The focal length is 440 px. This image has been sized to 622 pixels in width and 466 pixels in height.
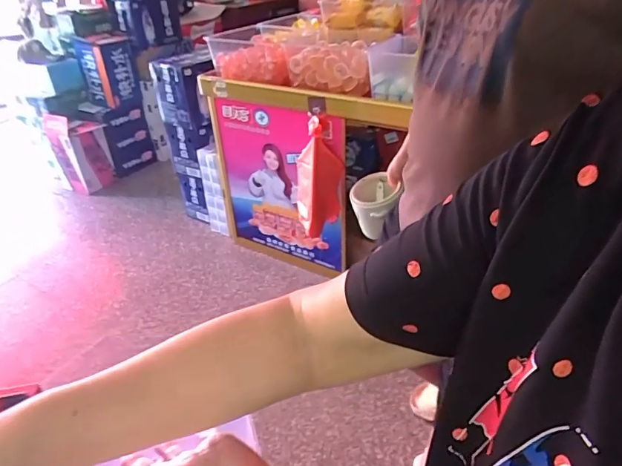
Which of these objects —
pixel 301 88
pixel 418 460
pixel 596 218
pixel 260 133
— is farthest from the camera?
pixel 260 133

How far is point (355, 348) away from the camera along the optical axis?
13.19 inches

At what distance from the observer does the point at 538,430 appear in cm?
22.6

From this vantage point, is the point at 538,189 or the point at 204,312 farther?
the point at 204,312

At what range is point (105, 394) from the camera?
28.7 cm

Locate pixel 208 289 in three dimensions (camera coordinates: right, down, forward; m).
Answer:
(-0.419, 0.231, 1.802)

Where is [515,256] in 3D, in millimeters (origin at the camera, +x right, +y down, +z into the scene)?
(109, 13, 237)

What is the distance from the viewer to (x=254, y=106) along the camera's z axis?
1.634 meters

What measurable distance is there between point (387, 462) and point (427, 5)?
1069 mm

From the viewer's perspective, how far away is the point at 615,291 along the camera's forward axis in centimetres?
20.1

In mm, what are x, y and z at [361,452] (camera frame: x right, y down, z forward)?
(136, 587, 1184)

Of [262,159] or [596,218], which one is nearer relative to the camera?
[596,218]

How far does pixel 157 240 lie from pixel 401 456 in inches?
60.11

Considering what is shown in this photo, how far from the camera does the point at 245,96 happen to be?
1658mm

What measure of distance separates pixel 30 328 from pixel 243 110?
3.751 feet

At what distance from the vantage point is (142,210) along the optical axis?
2518 millimetres

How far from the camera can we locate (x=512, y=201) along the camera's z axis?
0.238 m

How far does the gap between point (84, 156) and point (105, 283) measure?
3.485ft

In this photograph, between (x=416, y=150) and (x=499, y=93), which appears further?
(x=416, y=150)

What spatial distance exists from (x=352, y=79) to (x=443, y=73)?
3.206 ft

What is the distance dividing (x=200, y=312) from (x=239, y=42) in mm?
1021

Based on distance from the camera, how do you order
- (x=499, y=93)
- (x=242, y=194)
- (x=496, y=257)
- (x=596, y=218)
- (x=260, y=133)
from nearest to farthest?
(x=596, y=218) → (x=496, y=257) → (x=499, y=93) → (x=260, y=133) → (x=242, y=194)

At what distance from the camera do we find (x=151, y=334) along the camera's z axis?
159.3 cm
